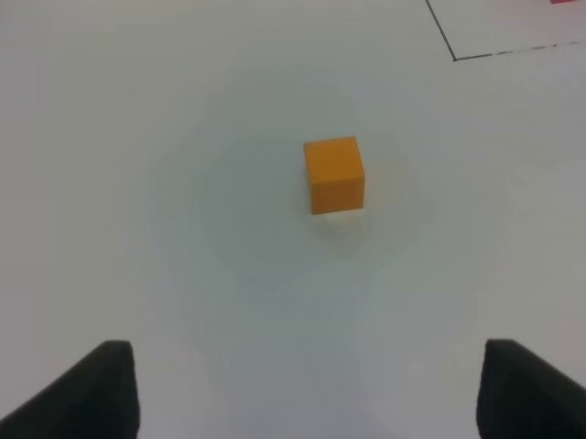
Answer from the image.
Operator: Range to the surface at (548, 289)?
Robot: The surface at (548, 289) is at a depth of 0.359 m.
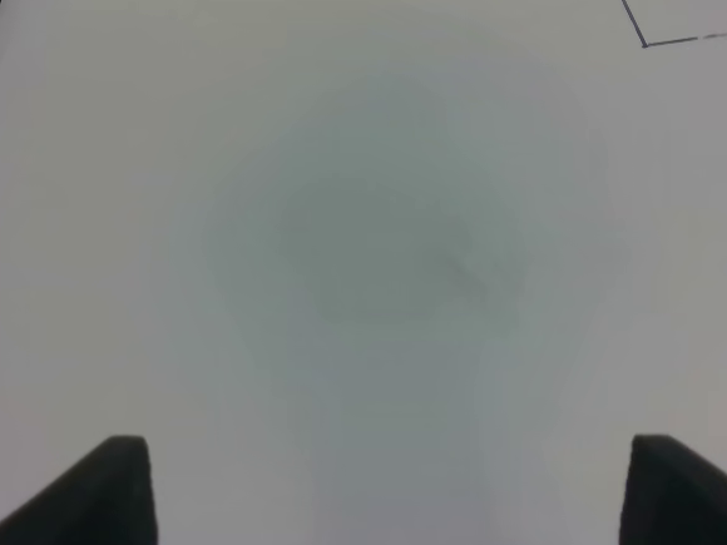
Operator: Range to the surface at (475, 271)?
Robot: The surface at (475, 271) is at a depth of 0.391 m.
